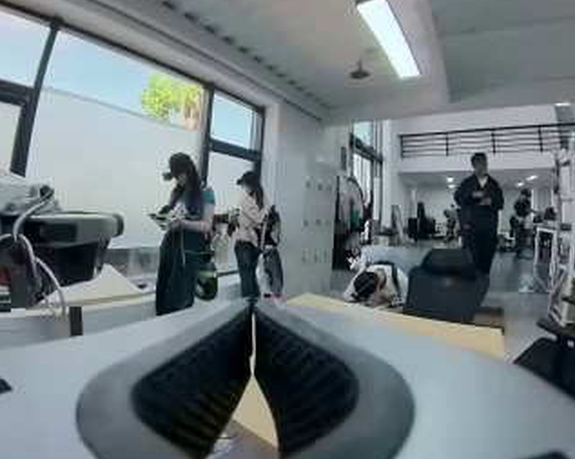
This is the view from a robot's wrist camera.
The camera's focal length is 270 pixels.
Operator: What is the depth value of pixel [116, 98]?
[A] 3.42 m
[B] 1.92 m
Robot: B
Operator: Need depth of pixel [24, 233] from the camera.
[A] 0.06 m
[B] 0.20 m
[C] 0.37 m
[D] 0.11 m
Robot: B
Operator: What's the camera depth reading for pixel [135, 269]?
[A] 1.54 m
[B] 2.38 m
Robot: B
Operator: Determine whether pixel [140, 91] is positioned farther from the camera than pixel [347, 49].
[A] Yes
[B] No
Robot: B
Operator: What's the spatial distance between pixel [392, 80] and pixel [207, 142]?
[A] 2.40 m
[B] 4.07 m
[C] 11.67 m
[D] 6.89 m
Robot: A
